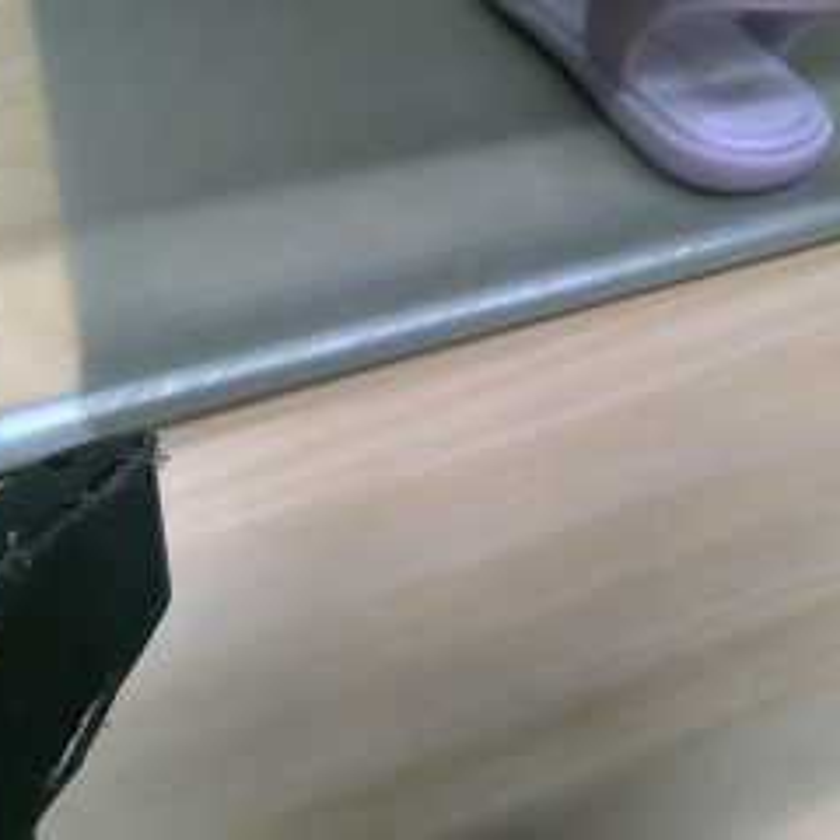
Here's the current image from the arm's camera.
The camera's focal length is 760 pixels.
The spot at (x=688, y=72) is 18 mm above the work surface.
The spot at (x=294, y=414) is 0 mm above the work surface.
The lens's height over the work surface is 138 mm.
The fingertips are 39 mm off the work surface.
